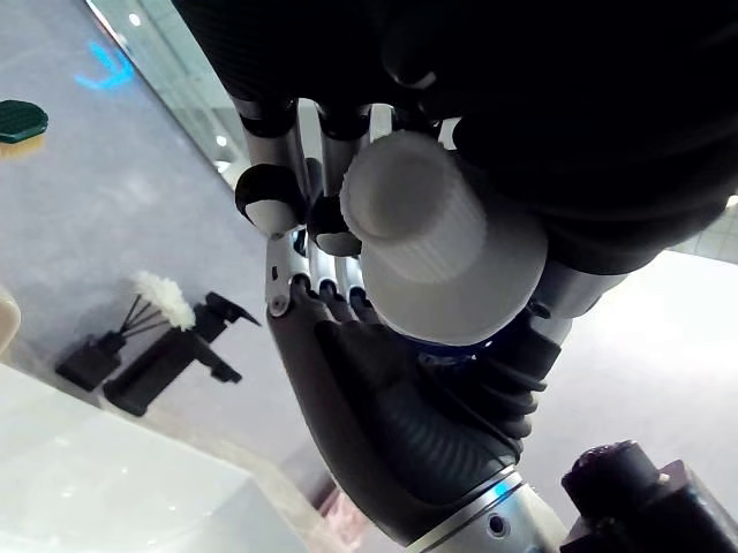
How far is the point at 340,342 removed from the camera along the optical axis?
12.4 centimetres

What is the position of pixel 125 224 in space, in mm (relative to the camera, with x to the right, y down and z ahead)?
(-292, -72, 399)

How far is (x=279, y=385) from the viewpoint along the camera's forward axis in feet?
2.071

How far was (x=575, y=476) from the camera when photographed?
0.130 m

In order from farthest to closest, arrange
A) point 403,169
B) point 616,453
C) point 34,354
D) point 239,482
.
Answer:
1. point 239,482
2. point 34,354
3. point 616,453
4. point 403,169

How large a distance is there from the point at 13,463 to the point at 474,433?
39.7 centimetres

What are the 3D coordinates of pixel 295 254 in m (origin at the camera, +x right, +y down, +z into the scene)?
(-0.033, -0.013, 0.136)

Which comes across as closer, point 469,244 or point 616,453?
point 469,244

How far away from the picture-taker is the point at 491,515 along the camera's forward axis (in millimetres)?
112

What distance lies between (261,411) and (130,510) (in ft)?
0.822

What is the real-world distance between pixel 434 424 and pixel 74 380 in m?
0.423

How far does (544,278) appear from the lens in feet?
0.299

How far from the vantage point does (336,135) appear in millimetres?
97

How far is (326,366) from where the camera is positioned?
11.8 centimetres

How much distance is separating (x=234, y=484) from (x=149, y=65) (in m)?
0.527

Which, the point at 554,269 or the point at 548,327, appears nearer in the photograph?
the point at 554,269

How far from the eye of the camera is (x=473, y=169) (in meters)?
0.076
